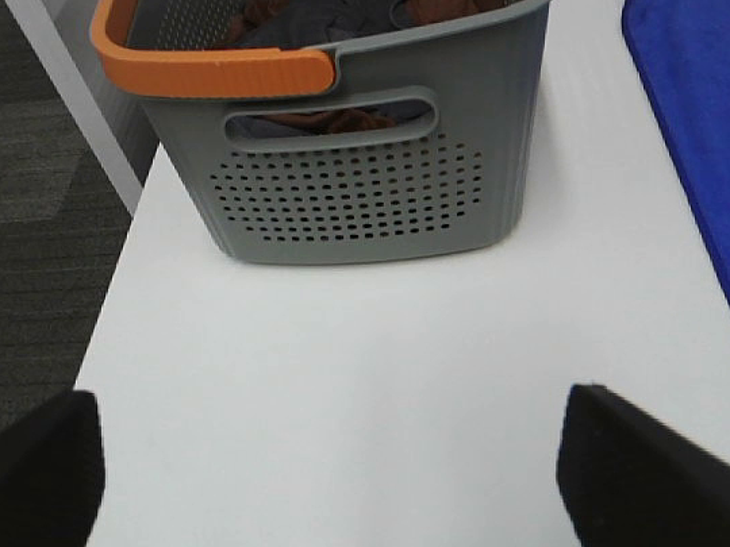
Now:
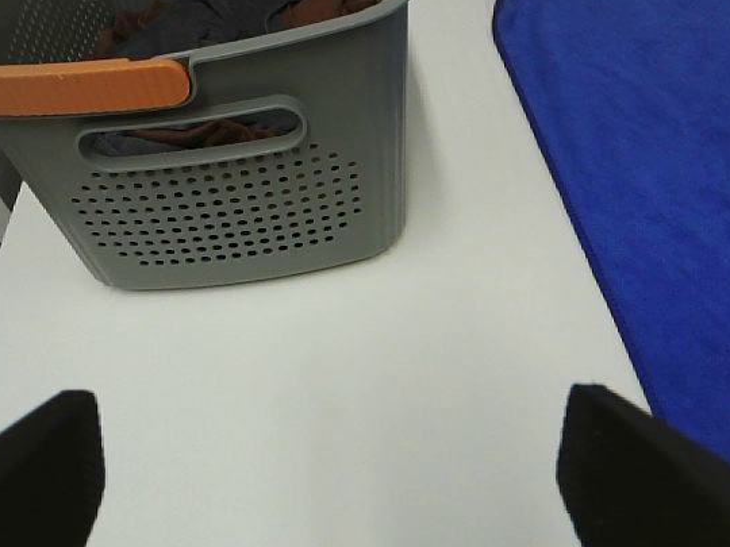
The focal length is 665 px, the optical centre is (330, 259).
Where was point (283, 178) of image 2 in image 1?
[408, 166]
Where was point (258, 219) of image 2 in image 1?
[379, 204]
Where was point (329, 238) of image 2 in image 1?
[445, 226]
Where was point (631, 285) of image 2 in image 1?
out of view
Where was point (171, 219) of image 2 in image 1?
[297, 199]
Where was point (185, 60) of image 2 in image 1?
[332, 51]
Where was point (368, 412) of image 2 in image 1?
[475, 398]
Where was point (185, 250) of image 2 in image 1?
[307, 229]
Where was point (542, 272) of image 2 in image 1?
[663, 274]
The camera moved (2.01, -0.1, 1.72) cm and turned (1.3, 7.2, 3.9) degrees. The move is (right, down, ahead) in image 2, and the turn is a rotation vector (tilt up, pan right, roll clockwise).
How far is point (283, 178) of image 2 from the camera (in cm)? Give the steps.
Match in image 1: (408, 166)
Lens distortion: small
Corrected for the turn = (408, 166) rotated by (-1.3, -7.2, -3.9) degrees = (318, 180)
Disparity in x = 318 - 283 = 35 px
Pixels from centre = 318 - 330 = -12 px
Depth = (focal length * move right - pixels from centre * move ahead) / disparity = (665 * 2.01 - (-12) * 1.72) / 35 = (1336.65 - (-20.64)) / 35 = 1357.29 / 35 = 38.8 cm
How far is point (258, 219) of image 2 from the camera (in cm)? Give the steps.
Match in image 1: (379, 204)
Lens distortion: small
Corrected for the turn = (379, 204) rotated by (-1.3, -7.2, -3.9) degrees = (292, 219)
Disparity in x = 292 - 258 = 34 px
Pixels from centre = 292 - 330 = -38 px
Depth = (focal length * move right - pixels from centre * move ahead) / disparity = (665 * 2.01 - (-38) * 1.72) / 34 = (1336.65 - (-65.36)) / 34 = 1402.01 / 34 = 41.2 cm
